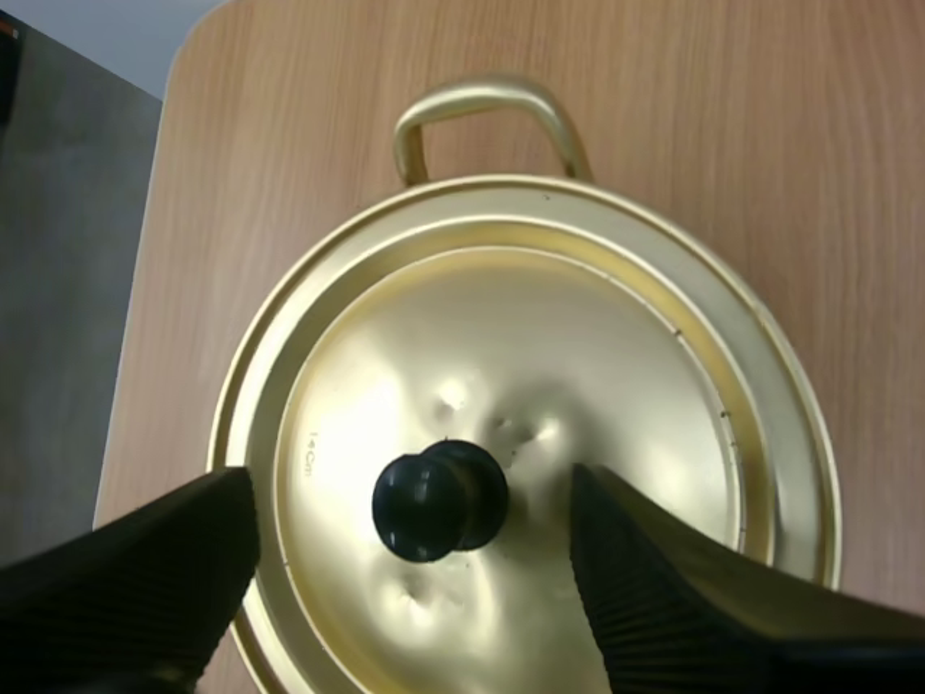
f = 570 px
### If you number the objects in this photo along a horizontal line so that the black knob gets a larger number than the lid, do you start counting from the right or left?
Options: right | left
right

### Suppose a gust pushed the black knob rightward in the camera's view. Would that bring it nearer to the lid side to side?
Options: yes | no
yes

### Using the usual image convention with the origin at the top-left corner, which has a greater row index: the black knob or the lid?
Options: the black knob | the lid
the black knob

